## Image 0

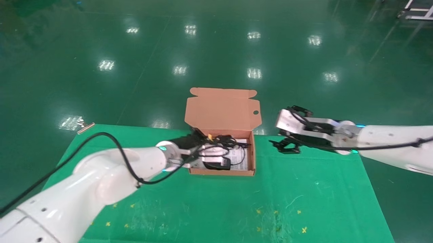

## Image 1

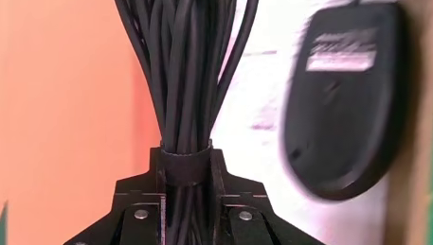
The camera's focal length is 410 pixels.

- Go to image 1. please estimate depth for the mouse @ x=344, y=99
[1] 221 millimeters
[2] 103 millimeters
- [1] 221 millimeters
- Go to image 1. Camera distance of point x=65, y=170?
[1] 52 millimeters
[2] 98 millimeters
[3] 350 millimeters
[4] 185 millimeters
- [3] 350 millimeters
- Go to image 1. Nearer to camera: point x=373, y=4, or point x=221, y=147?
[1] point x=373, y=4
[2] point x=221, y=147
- [1] point x=373, y=4
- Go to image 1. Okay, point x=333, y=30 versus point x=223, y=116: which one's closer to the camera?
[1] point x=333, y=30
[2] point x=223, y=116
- [1] point x=333, y=30
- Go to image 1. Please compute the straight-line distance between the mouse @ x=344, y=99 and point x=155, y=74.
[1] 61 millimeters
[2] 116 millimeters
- [2] 116 millimeters
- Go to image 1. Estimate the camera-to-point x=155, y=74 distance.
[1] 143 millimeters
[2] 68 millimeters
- [1] 143 millimeters
